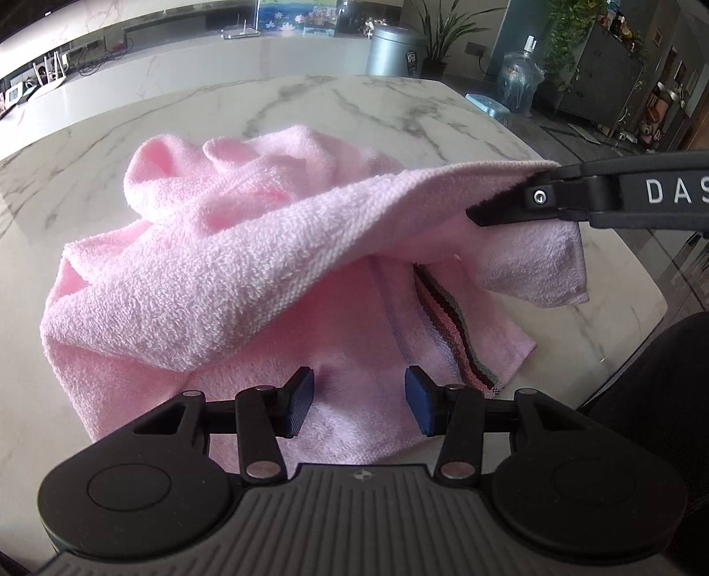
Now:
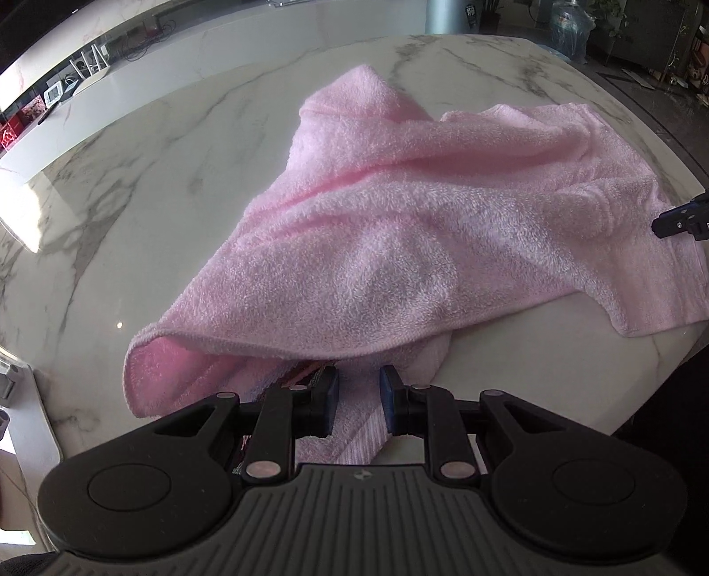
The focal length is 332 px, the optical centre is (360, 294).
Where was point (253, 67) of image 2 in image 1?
[147, 101]
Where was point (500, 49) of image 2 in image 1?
[399, 89]
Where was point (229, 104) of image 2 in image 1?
[108, 139]
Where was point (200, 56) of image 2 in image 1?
[146, 79]
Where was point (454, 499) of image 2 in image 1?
on the gripper
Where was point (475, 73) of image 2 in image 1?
[349, 112]
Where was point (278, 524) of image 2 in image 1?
on the gripper
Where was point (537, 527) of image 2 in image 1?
on the gripper
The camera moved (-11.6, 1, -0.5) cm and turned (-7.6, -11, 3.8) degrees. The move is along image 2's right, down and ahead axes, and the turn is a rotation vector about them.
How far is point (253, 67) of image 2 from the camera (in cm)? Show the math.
In image 1: (147, 101)
Lens distortion: too large to triangulate
Depth by eye: about 38.1 cm
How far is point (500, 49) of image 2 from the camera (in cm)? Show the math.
In image 1: (399, 89)
Lens distortion: too large to triangulate
Depth by eye: about 41.4 cm
